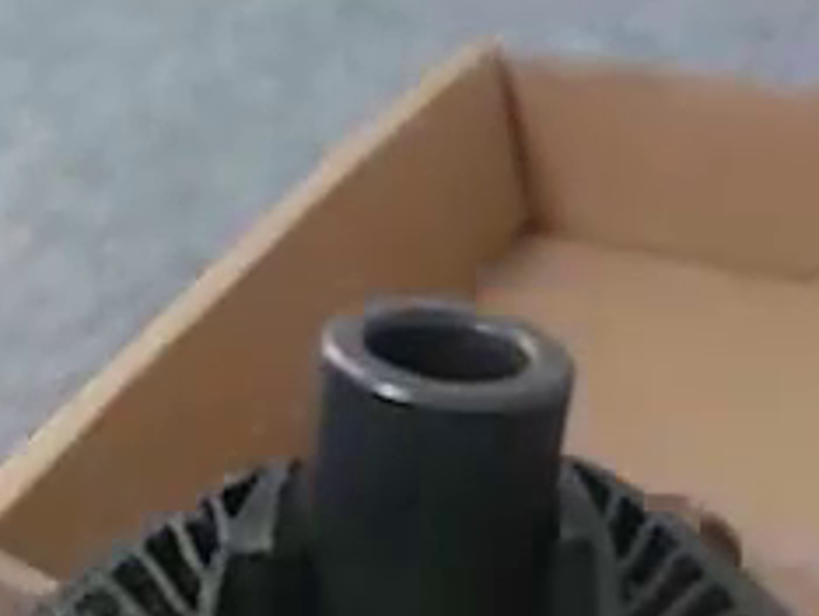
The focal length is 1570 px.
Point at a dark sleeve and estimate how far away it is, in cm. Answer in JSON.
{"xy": [418, 614], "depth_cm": 11.2}
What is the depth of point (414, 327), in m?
0.120
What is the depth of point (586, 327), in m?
0.287
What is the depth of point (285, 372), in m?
0.260
